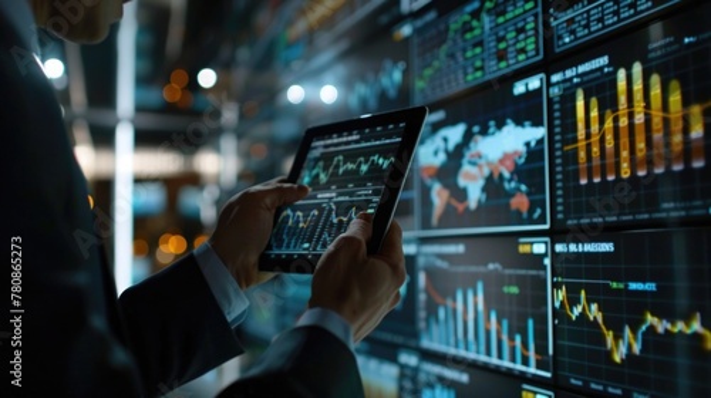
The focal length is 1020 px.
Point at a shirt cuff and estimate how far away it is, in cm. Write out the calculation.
Pixel: (222, 284)
Endpoints: (201, 245), (242, 320)
Apparent span = √((242 − 201)² + (320 − 245)²) = 85 px
Real span ≈ 8.9 cm
Distance = focal length × real span ÷ apparent span = 1020 × 8.9 ÷ 85 = 106.8 cm
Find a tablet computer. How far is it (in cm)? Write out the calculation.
Pixel: (343, 185)
Endpoints: (268, 270), (414, 107)
Apparent span = √((414 − 268)² + (270 − 107)²) = 219 px
Real span ≈ 23.0 cm
Distance = focal length × real span ÷ apparent span = 1020 × 23.0 ÷ 219 = 107.1 cm
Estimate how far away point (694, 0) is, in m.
0.97
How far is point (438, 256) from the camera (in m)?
1.35
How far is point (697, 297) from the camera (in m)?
0.97
